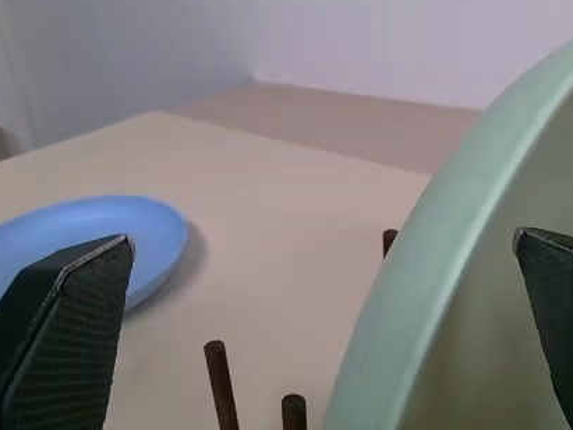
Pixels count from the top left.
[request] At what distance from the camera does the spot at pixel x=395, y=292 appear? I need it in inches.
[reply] The spot at pixel x=395, y=292 sits about 3.3 in away.
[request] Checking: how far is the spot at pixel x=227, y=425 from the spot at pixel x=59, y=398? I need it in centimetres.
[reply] Around 15.5 cm.
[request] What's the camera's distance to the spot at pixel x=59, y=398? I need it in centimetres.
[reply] Its depth is about 6.8 cm.
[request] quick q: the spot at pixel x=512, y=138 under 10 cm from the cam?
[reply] Yes.
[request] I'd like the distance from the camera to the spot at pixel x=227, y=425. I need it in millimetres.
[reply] 212 mm or so.
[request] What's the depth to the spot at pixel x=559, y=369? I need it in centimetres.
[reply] Estimated at 8.7 cm.
